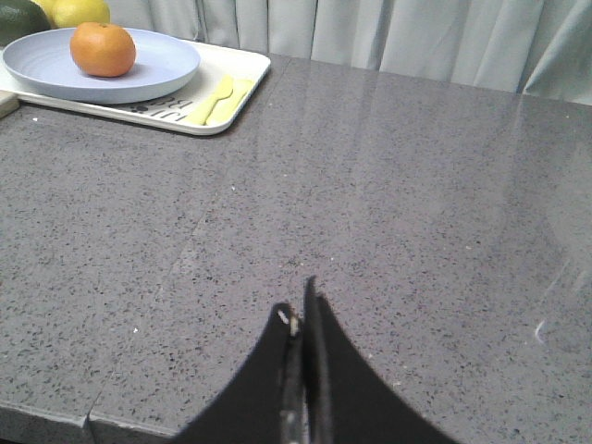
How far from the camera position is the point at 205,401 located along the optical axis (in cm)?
25.1

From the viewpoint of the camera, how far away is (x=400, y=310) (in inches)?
12.64

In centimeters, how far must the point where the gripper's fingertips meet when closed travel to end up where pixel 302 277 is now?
22.0

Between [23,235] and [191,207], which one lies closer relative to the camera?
[23,235]

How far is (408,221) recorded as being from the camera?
0.409 m

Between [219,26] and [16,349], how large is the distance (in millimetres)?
609

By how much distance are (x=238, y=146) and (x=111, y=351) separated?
0.266m

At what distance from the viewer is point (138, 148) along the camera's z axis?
455mm

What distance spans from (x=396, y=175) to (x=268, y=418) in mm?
426

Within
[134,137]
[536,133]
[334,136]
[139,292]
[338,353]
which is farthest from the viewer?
[536,133]

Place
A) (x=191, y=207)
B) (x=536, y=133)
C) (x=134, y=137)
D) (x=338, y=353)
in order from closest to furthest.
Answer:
(x=338, y=353) < (x=191, y=207) < (x=134, y=137) < (x=536, y=133)

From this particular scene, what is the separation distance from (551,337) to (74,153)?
42.7 centimetres

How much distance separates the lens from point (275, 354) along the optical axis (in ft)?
0.283

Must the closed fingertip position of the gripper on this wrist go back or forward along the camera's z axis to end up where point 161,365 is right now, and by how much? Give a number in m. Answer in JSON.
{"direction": "forward", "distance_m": 0.149}

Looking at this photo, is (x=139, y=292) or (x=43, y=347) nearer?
(x=43, y=347)

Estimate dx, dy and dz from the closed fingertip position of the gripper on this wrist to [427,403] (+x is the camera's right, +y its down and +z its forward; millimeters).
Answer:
(75, 79, 149)

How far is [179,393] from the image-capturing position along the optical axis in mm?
253

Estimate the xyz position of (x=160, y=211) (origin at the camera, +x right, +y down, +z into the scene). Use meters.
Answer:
(-0.110, 0.000, 0.379)

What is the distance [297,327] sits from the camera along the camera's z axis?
0.319 feet

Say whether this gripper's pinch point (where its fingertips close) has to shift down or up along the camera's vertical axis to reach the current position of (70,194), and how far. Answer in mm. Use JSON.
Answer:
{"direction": "up", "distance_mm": 46}

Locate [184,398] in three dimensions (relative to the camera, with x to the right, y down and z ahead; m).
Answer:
(-0.060, 0.103, 0.252)

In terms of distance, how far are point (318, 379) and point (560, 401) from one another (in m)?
0.267

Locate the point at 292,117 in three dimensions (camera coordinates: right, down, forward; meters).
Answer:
(0.000, -0.114, 0.556)

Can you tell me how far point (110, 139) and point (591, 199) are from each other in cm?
49.8

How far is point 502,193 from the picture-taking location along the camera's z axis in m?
0.466

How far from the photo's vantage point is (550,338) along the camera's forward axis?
0.317 meters

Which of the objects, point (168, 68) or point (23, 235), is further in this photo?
point (168, 68)
